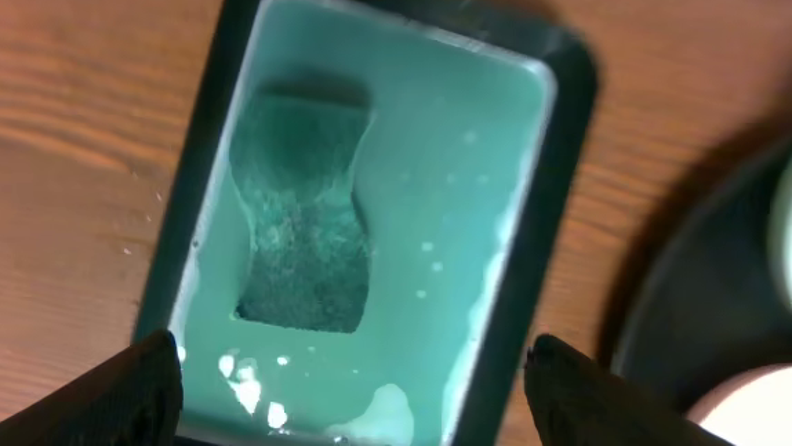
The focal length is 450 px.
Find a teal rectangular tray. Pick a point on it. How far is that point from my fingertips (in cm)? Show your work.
Where the fingertips would meet: at (350, 357), depth: about 9.5 cm
Teal rectangular tray: at (537, 184), depth: about 24.9 cm
Ahead = object depth - fingertip depth = 24.9 - 9.5 = 15.4 cm
Right of the fingertips: about 10.3 cm
Down from the fingertips: about -4.2 cm
Distance = sqrt(ahead^2 + right^2 + down^2) = sqrt(15.4^2 + 10.3^2 + (-4.2)^2) = 19.0 cm
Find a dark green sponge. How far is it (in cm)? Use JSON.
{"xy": [305, 211], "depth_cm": 22.4}
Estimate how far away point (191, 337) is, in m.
0.247
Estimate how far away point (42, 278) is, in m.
0.244
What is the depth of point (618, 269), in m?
0.267
